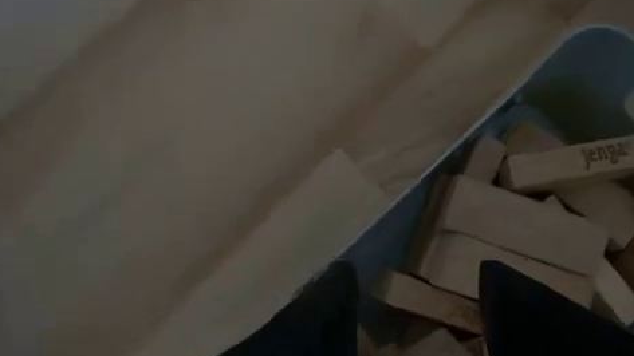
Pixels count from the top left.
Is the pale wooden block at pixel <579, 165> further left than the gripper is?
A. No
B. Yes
A
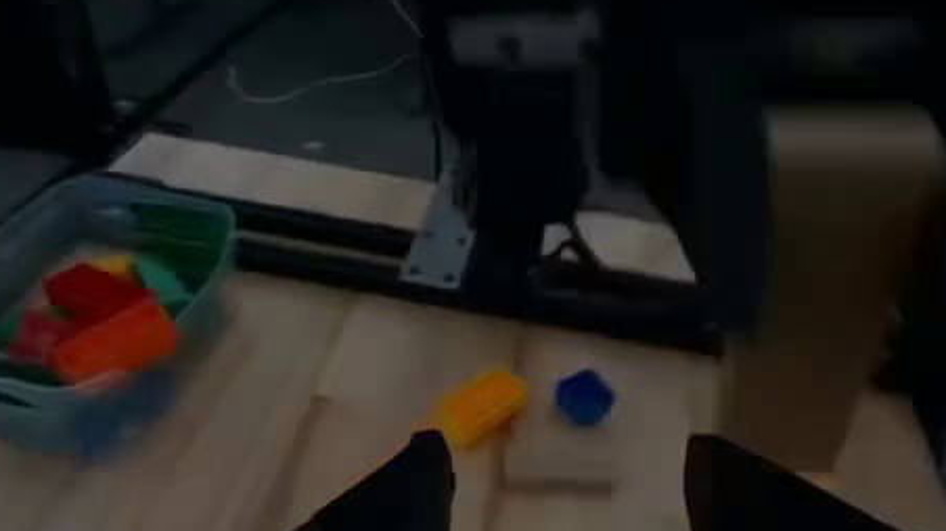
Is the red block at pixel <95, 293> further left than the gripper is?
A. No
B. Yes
B
